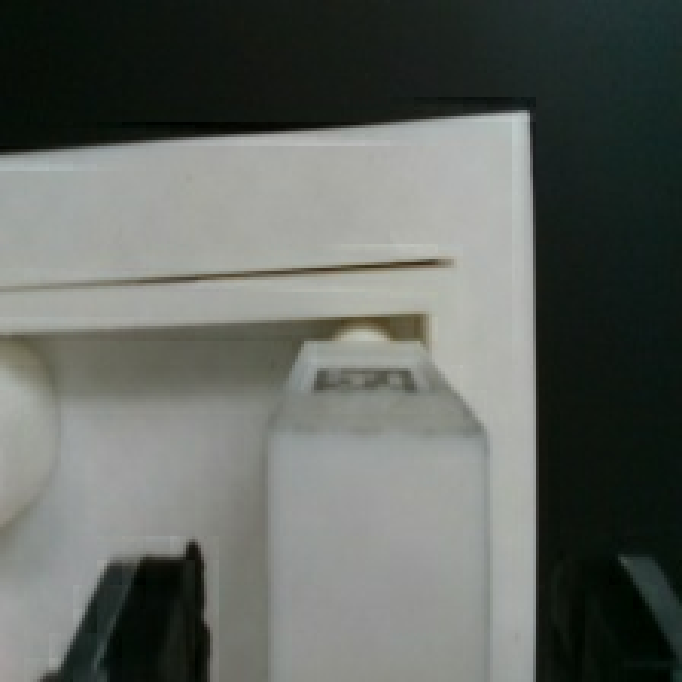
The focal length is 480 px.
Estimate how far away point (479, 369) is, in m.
0.126
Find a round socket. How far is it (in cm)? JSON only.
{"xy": [360, 330], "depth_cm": 12.9}
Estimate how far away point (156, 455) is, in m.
0.156
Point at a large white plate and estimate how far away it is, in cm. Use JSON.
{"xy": [275, 199], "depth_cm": 12.4}
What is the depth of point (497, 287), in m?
0.124
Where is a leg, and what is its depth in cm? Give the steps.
Pixel: (382, 503)
Endpoints: (269, 508), (485, 508)
Size in the image = 485 - 269 = 216 px
True size ≈ 2.9 cm
Distance from the camera = focal length * true size / size in the image = 480 * 2.9 / 216 = 6.4 cm
